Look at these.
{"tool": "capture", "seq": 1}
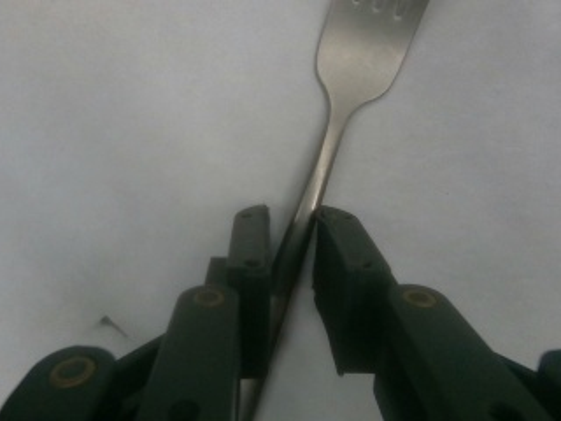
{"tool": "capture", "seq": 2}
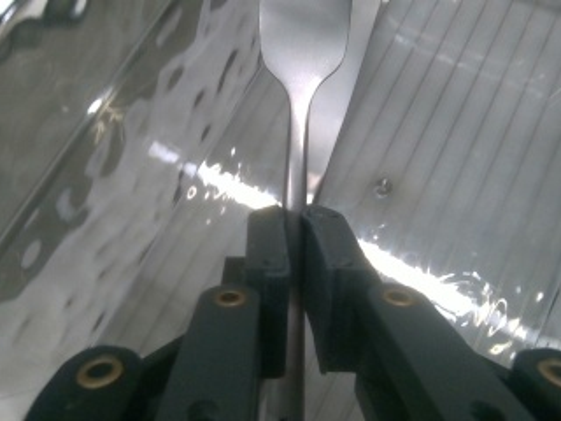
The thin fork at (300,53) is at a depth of 10 cm.
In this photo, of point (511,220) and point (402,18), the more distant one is point (402,18).
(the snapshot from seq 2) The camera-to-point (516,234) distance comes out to 16 cm.
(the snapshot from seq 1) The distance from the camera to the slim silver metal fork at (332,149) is 11 cm.
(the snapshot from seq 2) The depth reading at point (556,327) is 14 cm.
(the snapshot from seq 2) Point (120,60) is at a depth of 15 cm.
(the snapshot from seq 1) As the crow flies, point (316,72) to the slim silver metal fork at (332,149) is 2 cm.
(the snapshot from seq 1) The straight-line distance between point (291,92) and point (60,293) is 9 cm.
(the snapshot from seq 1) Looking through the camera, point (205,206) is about 11 cm away.
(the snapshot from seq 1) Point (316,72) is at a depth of 11 cm.
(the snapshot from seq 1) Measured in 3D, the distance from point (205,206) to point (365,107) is 5 cm.
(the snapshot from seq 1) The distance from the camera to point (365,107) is 11 cm.
